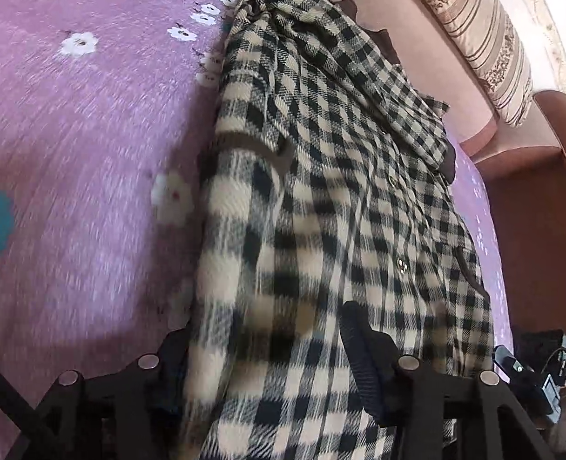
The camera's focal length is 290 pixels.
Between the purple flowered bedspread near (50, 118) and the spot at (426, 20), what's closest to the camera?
purple flowered bedspread near (50, 118)
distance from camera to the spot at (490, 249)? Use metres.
0.558
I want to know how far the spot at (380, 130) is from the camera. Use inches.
11.7
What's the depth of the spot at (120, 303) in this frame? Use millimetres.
101
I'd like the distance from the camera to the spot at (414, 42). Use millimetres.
492
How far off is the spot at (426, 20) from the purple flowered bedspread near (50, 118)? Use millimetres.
688
